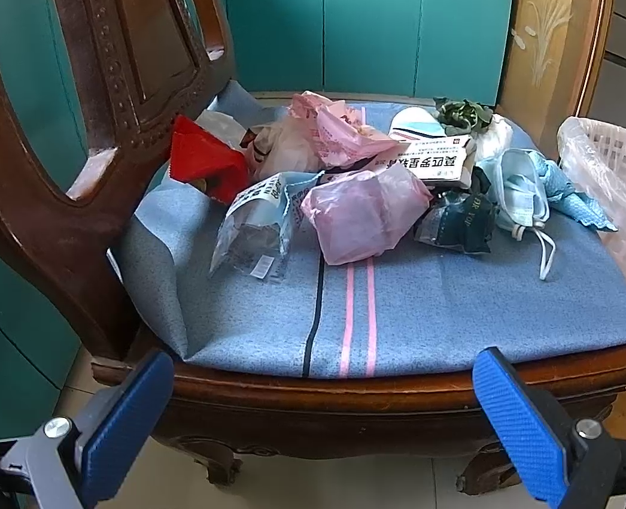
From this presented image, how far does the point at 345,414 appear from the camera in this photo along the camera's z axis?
0.672 feet

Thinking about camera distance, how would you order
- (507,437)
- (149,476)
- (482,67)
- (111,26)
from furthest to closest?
1. (482,67)
2. (149,476)
3. (111,26)
4. (507,437)

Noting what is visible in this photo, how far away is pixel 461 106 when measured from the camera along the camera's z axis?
1.106 feet

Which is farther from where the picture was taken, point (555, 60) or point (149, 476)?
point (555, 60)

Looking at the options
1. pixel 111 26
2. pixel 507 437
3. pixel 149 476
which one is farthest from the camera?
pixel 149 476

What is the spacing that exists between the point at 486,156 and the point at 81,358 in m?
0.784

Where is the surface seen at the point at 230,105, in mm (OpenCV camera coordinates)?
(-106, -189, 433)

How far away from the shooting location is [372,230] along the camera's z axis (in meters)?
0.245

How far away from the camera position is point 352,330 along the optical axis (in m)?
0.216

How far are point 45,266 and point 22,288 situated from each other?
49.1 cm

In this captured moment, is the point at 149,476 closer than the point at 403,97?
Yes

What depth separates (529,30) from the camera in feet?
3.702

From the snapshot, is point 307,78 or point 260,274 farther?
point 307,78

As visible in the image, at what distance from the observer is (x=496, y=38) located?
4.282 feet

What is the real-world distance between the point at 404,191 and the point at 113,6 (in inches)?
10.03

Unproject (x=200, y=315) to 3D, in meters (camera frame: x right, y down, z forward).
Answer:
(-0.074, 0.040, 0.234)

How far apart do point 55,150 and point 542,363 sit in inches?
30.06

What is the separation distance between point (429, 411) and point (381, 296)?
0.272ft

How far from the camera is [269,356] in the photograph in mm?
197

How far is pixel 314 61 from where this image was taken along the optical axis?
1479mm

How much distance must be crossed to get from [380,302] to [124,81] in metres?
0.237

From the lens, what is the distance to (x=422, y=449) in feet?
0.800

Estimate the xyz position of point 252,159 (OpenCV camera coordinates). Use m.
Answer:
(-0.053, -0.083, 0.311)
